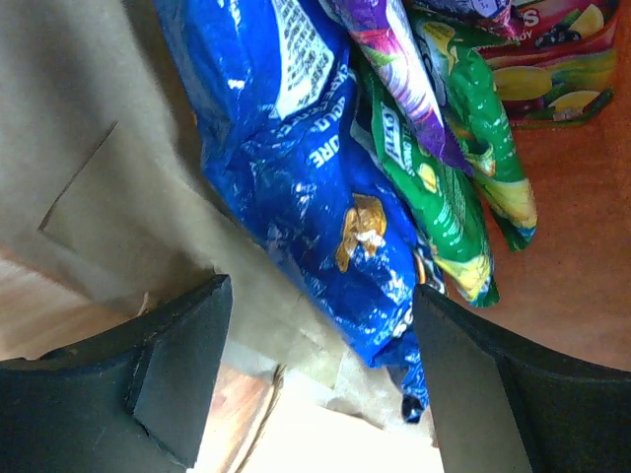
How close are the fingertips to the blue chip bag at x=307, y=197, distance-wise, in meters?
I estimate 0.039 meters.
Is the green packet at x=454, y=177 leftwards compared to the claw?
Nope
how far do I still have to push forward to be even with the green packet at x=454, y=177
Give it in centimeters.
7.8 centimeters forward.
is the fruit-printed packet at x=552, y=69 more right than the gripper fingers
Yep
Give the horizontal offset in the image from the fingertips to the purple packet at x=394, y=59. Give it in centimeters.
It's 2.6 centimeters right.
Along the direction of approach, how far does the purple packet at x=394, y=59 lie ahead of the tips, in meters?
The purple packet at x=394, y=59: 0.055 meters.
